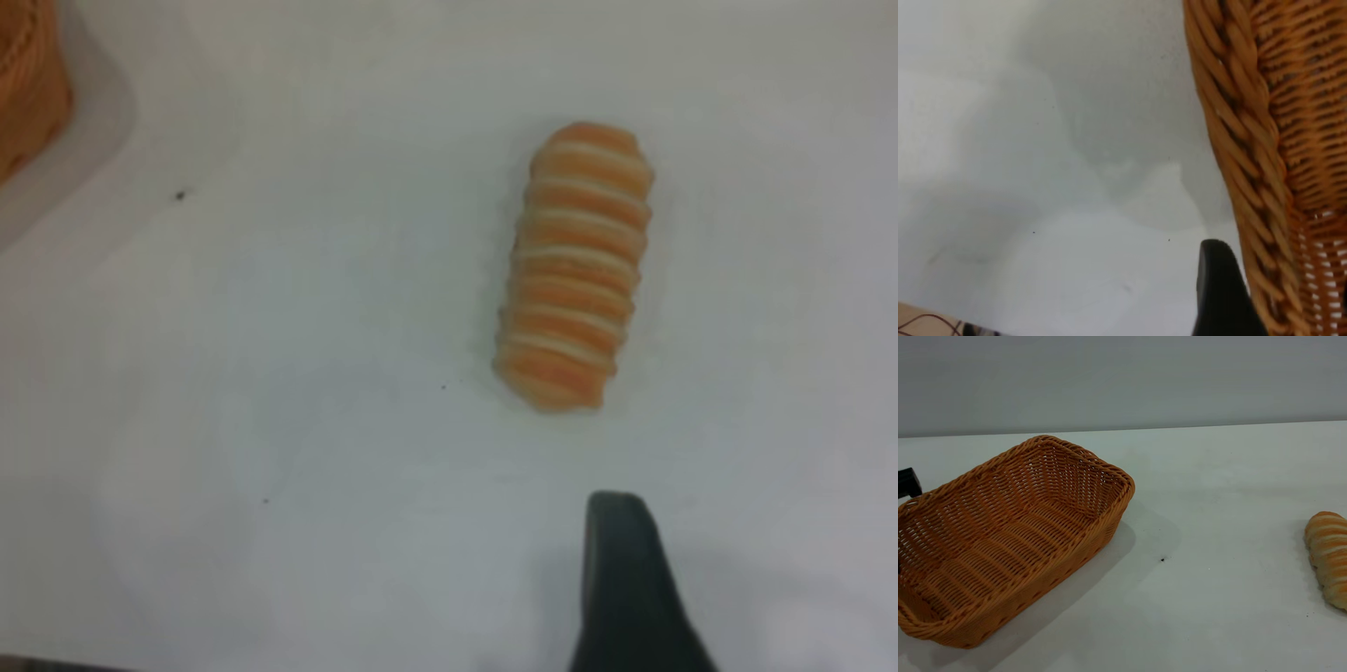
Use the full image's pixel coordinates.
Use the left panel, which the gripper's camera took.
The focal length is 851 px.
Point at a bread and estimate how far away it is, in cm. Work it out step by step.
Position in the image: (576, 266)
Opposite edges: (547, 410), (603, 124)
Apparent size = √((603 - 547)² + (410 - 124)²) = 291 px
Actual size ≈ 14.4 cm
Depth = focal length × actual size / apparent size = 851 × 14.4 / 291 = 42.1 cm
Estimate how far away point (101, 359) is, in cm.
44.0
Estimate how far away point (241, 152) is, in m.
0.466
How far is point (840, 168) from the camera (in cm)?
44.7
